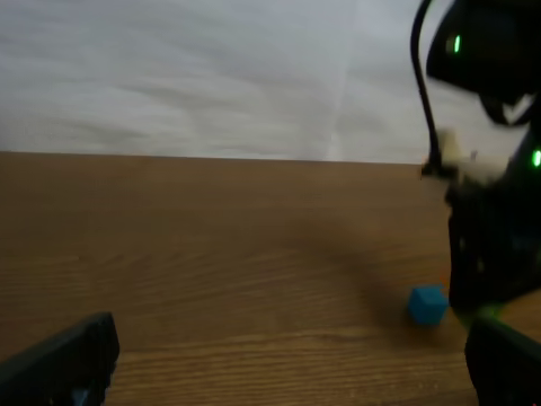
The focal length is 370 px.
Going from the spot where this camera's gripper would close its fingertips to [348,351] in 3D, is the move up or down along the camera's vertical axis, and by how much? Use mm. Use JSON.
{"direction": "down", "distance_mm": 92}

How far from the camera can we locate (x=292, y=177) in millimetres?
603

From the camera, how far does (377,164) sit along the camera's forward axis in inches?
27.42

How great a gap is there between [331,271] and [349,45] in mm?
381

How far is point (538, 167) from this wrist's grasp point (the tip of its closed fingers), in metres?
0.199

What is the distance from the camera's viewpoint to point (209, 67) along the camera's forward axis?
1.857 ft

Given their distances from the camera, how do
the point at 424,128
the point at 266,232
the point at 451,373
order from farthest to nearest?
1. the point at 424,128
2. the point at 266,232
3. the point at 451,373

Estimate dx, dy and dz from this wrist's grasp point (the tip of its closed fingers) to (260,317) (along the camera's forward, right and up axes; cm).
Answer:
(23.9, -1.3, -6.9)

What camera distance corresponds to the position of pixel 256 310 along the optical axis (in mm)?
341

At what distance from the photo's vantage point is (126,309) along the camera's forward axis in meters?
0.327

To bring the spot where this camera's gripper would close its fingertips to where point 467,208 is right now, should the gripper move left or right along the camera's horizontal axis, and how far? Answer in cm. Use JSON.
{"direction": "right", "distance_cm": 13.3}

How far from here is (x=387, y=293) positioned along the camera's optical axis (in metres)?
0.379

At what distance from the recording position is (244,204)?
1.676 feet

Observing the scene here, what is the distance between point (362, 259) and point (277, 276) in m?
0.109

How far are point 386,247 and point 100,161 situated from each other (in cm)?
44.2

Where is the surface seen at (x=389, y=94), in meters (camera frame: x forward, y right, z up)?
(0.637, 0.212, 0.193)

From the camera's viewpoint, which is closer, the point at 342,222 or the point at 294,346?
the point at 294,346

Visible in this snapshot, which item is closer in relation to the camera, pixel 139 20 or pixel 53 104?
pixel 139 20

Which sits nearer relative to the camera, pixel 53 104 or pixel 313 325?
pixel 313 325

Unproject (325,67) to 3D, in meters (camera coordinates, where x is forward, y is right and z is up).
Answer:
(0.595, 0.091, 0.222)

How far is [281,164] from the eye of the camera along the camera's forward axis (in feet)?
2.120

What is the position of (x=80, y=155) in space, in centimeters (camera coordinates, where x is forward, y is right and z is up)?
(58.9, -29.9, 7.6)

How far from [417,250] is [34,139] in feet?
1.910

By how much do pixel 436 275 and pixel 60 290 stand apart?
39.2 centimetres

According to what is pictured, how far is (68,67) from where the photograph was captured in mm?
533

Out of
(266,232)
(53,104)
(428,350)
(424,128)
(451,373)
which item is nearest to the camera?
(451,373)

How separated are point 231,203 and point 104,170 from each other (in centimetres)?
20.2
